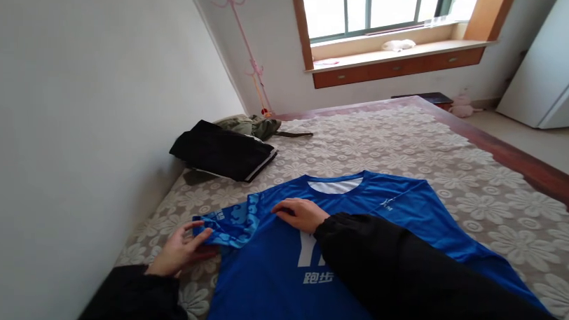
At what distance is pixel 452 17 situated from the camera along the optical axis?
191.2cm

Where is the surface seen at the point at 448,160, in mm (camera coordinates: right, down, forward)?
(453, 0, 586)

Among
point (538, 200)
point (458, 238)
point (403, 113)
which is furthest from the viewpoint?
point (403, 113)

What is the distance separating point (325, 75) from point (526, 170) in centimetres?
176.1

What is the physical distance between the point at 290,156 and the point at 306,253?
394mm

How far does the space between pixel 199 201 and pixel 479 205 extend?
2.239 ft

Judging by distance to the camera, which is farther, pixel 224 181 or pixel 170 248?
pixel 224 181

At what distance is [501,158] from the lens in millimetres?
560

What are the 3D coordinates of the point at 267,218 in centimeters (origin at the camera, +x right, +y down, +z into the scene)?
(-4.0, 18.4, 52.7)

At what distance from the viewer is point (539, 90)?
5.272ft

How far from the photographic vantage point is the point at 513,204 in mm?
444

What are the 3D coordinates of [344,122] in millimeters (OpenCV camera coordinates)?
(246, -205, 877)

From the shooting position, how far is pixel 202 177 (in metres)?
0.73

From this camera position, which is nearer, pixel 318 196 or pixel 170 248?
pixel 170 248

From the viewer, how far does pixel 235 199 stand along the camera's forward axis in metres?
0.62

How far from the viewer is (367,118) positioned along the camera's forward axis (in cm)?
87.5

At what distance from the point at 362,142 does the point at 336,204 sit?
1.094ft

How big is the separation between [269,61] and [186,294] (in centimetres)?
183.3

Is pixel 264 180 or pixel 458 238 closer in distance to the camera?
pixel 458 238

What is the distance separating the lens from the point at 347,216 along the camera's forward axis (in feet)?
1.39

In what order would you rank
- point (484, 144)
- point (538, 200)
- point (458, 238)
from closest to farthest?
point (458, 238)
point (538, 200)
point (484, 144)

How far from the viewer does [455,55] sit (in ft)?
5.95

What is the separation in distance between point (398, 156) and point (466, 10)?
2580mm
